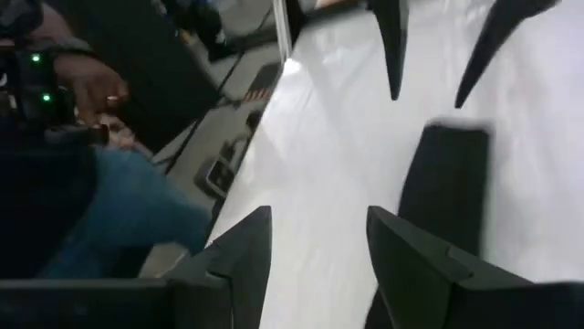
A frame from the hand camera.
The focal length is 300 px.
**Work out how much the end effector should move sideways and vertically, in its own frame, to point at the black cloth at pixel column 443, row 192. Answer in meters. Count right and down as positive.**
(0.128, 0.063)

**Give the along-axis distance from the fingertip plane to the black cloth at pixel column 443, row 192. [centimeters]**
15.1

